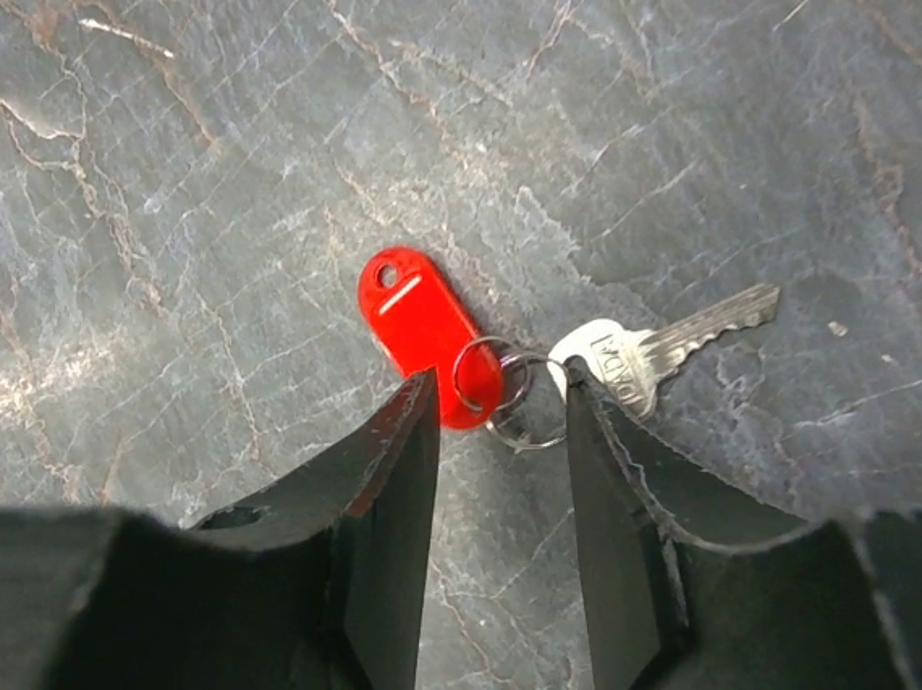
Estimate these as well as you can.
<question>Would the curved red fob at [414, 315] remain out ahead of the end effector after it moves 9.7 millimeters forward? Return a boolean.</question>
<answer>True</answer>
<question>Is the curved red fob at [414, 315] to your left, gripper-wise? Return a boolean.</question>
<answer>True</answer>
